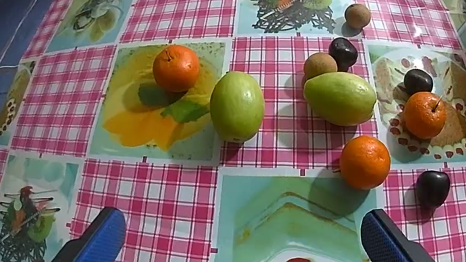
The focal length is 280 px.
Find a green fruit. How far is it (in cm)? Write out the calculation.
Position in the image: (340, 97)
Edges: (332, 123), (345, 72)
Size in pixels = √((345 - 332)² + (123 - 72)²) = 53 px
Real size ≈ 3.7 cm
Distance from the camera = focal length · real size / size in pixels = 280 · 3.7 / 53 = 19.5 cm
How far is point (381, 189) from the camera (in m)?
0.18
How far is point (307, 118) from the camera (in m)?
0.21
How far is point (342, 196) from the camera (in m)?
0.18
